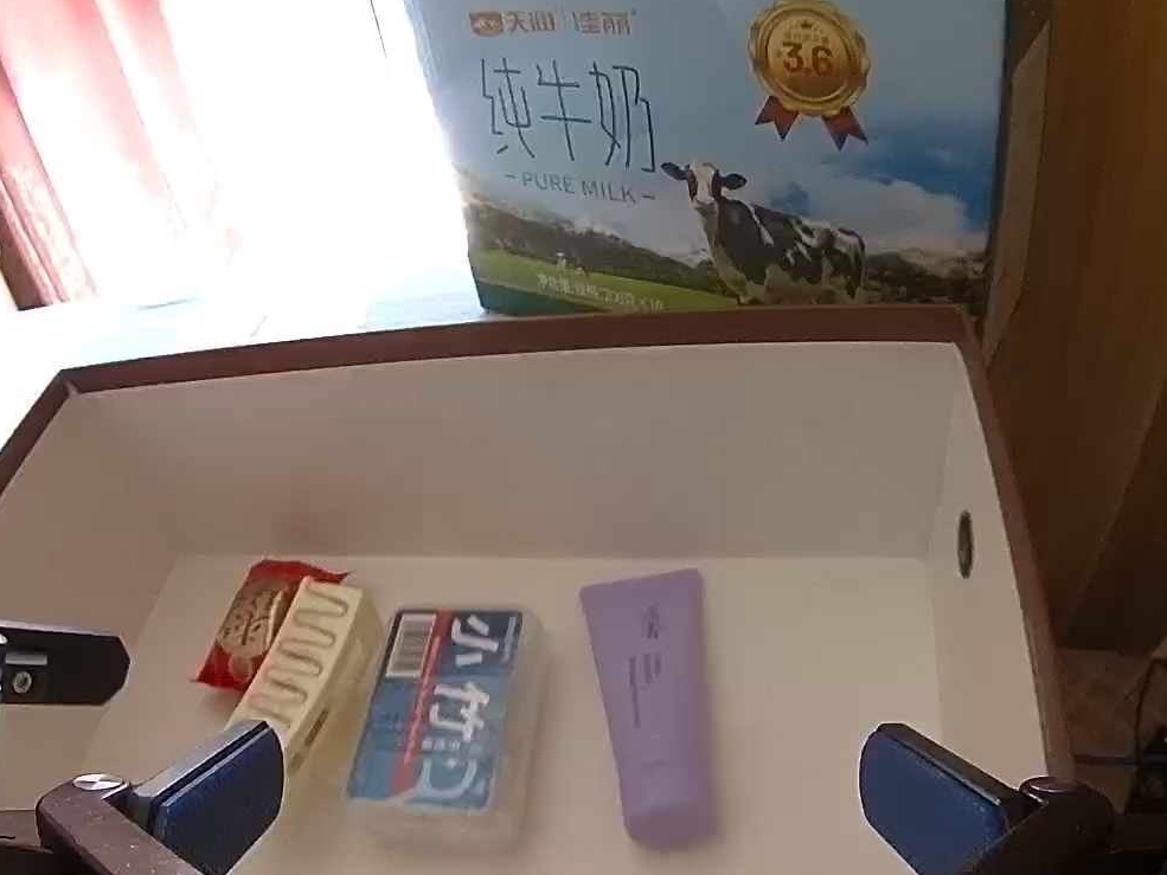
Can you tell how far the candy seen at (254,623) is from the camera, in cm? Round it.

It's roughly 33cm from the lens.

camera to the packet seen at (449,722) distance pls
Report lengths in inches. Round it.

Close to 11in.

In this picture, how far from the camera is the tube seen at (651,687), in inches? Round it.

Looks like 11in.

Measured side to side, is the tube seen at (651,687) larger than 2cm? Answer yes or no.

Yes.

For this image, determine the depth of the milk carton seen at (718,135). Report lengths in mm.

About 328mm from the camera.

